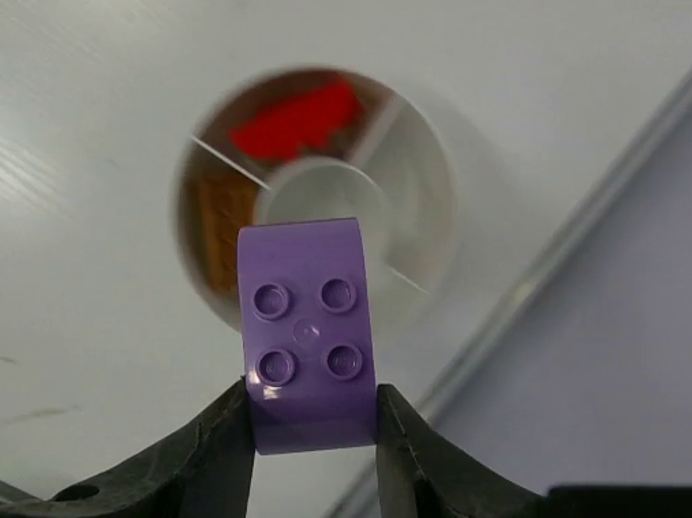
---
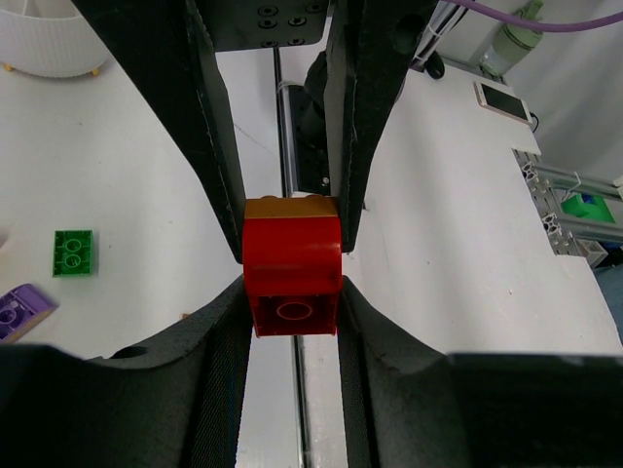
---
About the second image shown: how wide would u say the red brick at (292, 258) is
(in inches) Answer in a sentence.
The true width of the red brick at (292, 258) is 1.2in.

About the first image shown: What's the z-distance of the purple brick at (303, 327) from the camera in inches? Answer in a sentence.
Along the camera's viewing axis, the purple brick at (303, 327) is 5.1in out.

